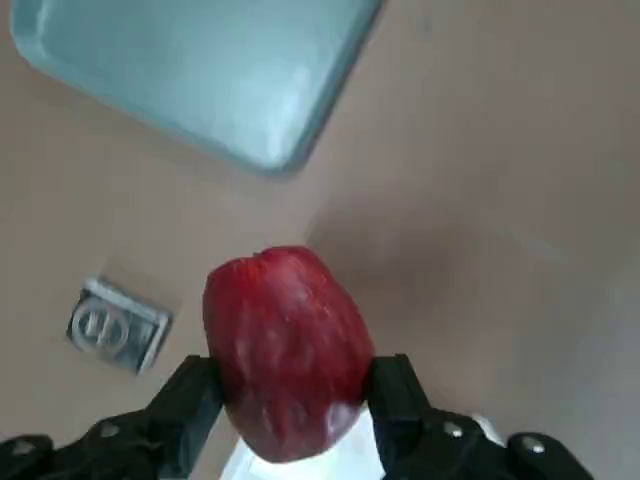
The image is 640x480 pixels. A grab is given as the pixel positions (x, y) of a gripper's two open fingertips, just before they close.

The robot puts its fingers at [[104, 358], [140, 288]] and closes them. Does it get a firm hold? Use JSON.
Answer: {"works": true}

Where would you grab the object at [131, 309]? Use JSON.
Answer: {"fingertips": [[112, 367], [131, 279]]}

